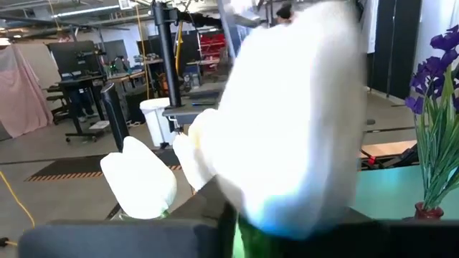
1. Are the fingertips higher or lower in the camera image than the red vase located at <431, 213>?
In the camera image, the fingertips appear higher than the red vase located at <431, 213>.
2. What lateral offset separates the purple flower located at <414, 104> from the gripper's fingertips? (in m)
About 0.235 metres right, I think.
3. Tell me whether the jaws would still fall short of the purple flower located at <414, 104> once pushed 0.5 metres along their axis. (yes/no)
No.
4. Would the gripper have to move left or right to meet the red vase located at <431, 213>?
It's right for the red vase located at <431, 213>.
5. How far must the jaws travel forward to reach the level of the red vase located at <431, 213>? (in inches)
The red vase located at <431, 213> is 6.3 inches ahead.
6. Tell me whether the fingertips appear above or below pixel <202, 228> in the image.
The fingertips appear above pixel <202, 228> in the image.
